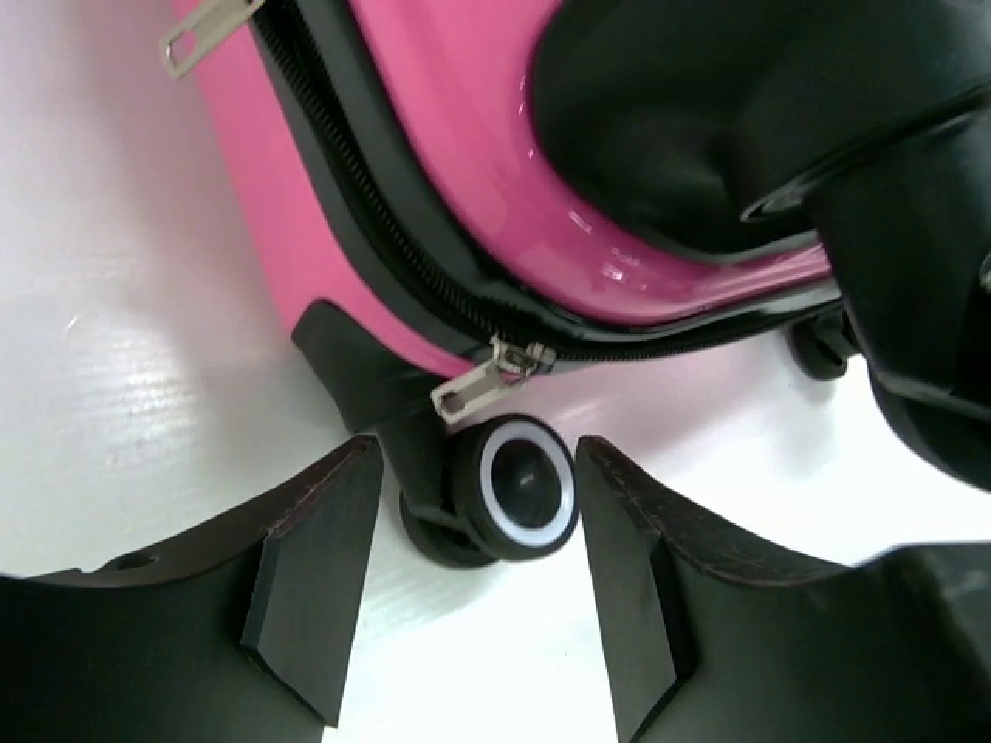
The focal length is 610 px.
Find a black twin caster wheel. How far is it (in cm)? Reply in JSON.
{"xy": [511, 499], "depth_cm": 21.3}
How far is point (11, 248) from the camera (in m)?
0.19
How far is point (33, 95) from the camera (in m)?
0.20
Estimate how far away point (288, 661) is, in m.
0.09
